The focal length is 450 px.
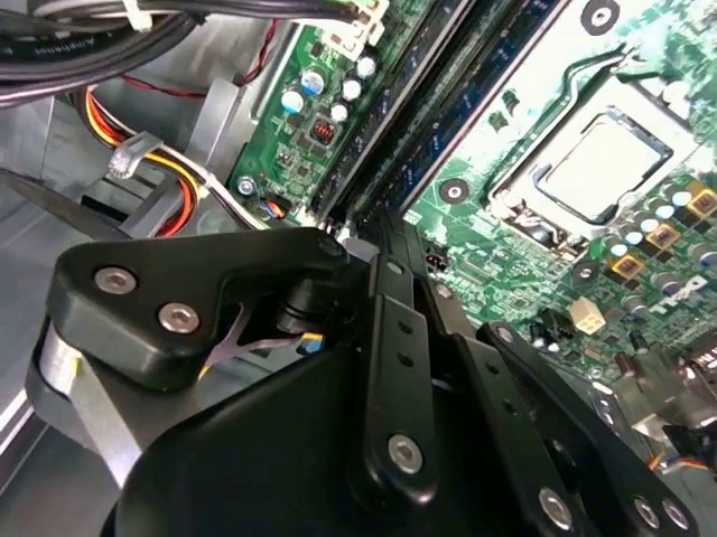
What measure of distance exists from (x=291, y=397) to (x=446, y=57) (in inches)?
4.85

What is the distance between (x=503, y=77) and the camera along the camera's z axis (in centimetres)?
14.6

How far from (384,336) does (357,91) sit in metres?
0.093

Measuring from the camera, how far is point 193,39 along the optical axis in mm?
165

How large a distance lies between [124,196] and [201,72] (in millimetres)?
66

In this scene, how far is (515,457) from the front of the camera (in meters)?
0.073

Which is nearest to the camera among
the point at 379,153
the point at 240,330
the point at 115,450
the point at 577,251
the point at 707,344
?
the point at 115,450

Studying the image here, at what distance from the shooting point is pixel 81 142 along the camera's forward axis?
144mm

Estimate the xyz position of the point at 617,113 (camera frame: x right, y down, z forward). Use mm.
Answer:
(92, -53, 154)

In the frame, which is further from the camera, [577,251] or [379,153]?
[577,251]

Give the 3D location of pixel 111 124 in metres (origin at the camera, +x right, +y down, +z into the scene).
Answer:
(-0.082, -0.047, 0.147)

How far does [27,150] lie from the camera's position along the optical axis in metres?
0.133

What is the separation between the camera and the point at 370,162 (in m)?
0.170

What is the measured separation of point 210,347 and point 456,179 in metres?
0.130

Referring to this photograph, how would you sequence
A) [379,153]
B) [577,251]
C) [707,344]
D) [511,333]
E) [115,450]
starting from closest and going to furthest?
[115,450], [511,333], [379,153], [577,251], [707,344]

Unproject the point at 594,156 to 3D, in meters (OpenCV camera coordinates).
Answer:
(0.088, -0.040, 0.163)

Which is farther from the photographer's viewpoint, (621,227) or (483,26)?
(621,227)

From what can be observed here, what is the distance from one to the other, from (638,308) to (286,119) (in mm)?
176

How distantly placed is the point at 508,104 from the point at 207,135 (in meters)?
0.116

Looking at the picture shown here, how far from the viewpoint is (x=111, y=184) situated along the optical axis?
0.628 feet

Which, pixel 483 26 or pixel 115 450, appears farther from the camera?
pixel 483 26

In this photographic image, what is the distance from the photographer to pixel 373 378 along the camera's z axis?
7.6 centimetres

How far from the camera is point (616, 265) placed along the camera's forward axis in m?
0.188
